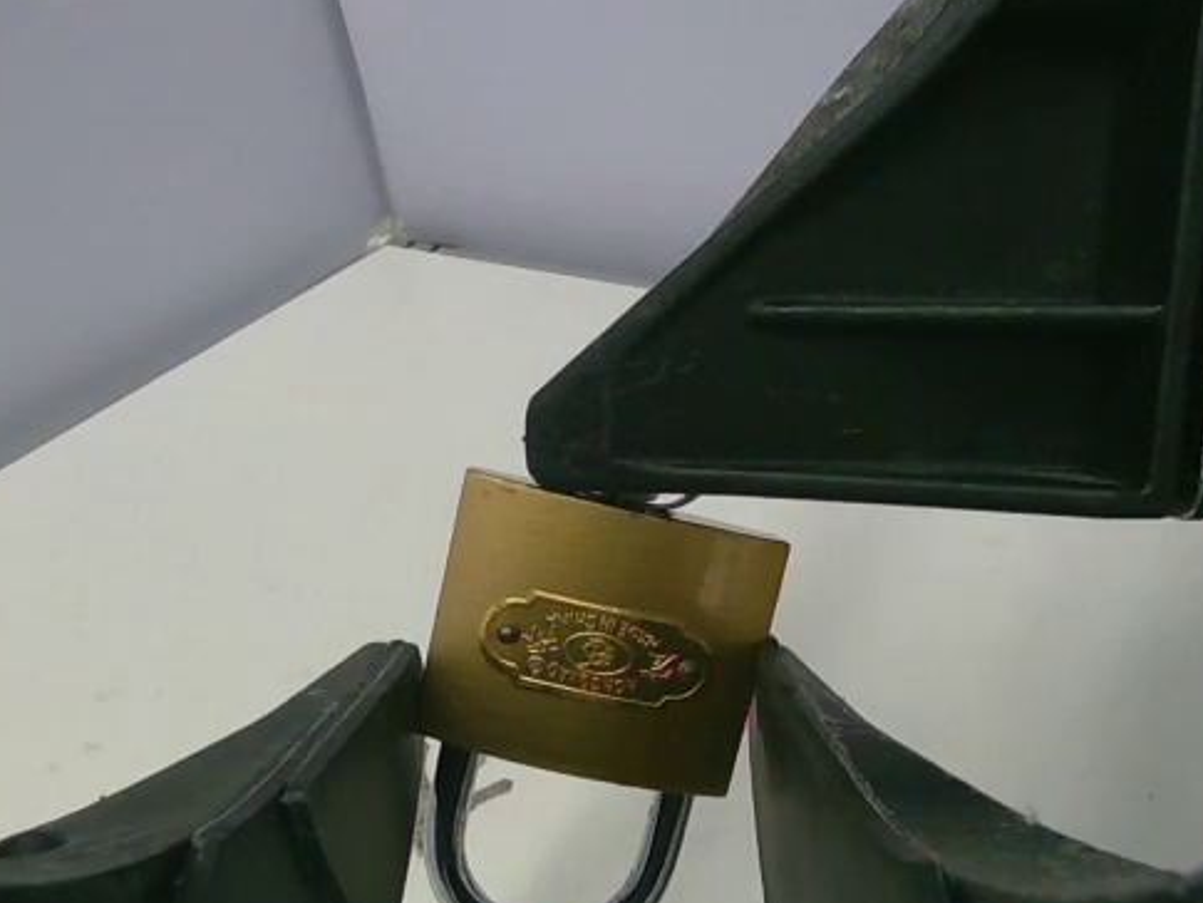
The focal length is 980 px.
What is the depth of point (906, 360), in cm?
12.2
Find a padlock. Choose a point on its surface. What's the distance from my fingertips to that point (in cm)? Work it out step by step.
Where the fingertips would meet: at (586, 658), depth ≈ 15.0 cm
Padlock: at (601, 628), depth ≈ 13.4 cm
Forward = object depth − fingertip depth = 13.4 − 15.0 = -1.6 cm
Right of the fingertips ≈ 0.3 cm
Down from the fingertips ≈ -0.6 cm
Distance = √(forward² + right² + down²) = √((-1.6)² + 0.3² + (-0.6)²) = 1.7 cm
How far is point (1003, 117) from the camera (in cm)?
11.4
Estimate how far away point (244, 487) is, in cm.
56.0
